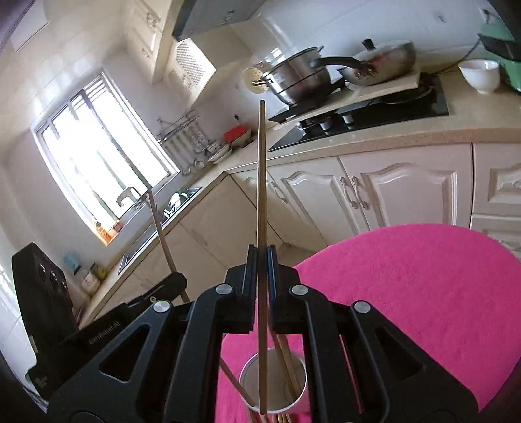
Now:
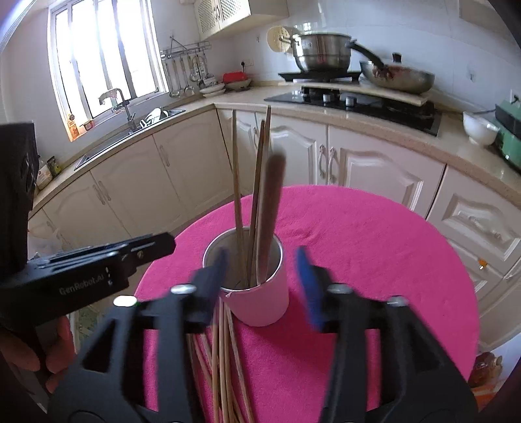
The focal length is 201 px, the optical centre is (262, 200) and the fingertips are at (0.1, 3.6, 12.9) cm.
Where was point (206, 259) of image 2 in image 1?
[243, 380]
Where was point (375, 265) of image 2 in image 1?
[425, 320]
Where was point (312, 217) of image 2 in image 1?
[350, 285]
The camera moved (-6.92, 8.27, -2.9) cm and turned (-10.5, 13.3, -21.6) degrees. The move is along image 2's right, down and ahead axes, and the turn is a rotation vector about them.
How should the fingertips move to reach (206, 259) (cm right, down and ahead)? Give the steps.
Match in image 1: (243, 380)
Lens distortion: too large to triangulate
Depth ≈ 19.0 cm
Right of the camera ≈ -5.6 cm
Down from the camera ≈ 6.0 cm
Offset = (right, down, depth) − fingertips = (-5.6, 6.0, 19.0) − (0.1, 3.6, 12.9) = (-5.7, 2.4, 6.1) cm
Between the fingers? no
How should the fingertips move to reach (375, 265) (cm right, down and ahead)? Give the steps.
Match in image 1: (425, 320)
Lens distortion: too large to triangulate
Depth ≈ 25.4 cm
Right of the camera ≈ 17.0 cm
Down from the camera ≈ 9.8 cm
Offset = (right, down, depth) − fingertips = (17.0, 9.8, 25.4) − (0.1, 3.6, 12.9) = (16.9, 6.2, 12.5) cm
Between the fingers? no
